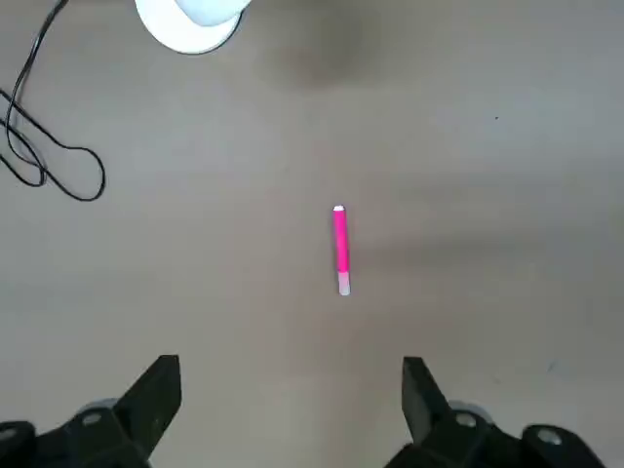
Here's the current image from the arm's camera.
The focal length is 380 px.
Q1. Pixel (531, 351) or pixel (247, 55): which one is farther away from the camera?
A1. Pixel (531, 351).

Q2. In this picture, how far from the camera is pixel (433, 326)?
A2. 22.9 inches.

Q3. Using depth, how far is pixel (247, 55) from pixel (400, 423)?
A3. 23.9 inches.

